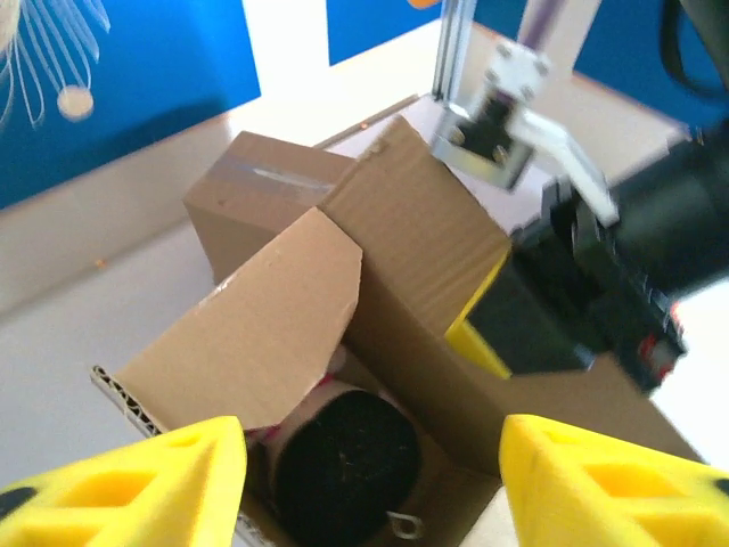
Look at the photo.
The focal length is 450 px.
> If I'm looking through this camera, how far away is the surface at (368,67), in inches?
29.9 inches
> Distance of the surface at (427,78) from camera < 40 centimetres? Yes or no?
No
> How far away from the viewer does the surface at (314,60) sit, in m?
0.678 metres
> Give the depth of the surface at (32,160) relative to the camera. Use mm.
503 millimetres
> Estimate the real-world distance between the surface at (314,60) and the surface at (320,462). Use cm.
59.0 centimetres
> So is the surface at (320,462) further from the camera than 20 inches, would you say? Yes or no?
No
